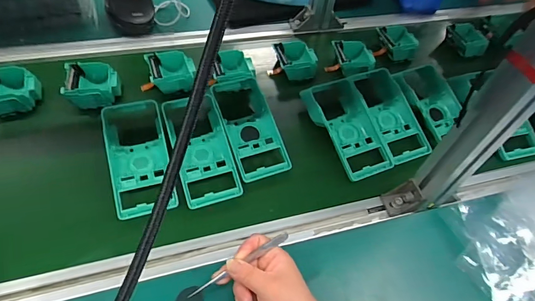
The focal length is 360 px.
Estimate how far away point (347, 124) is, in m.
0.565
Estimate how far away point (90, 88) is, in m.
0.581
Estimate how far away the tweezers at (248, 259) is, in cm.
39.4
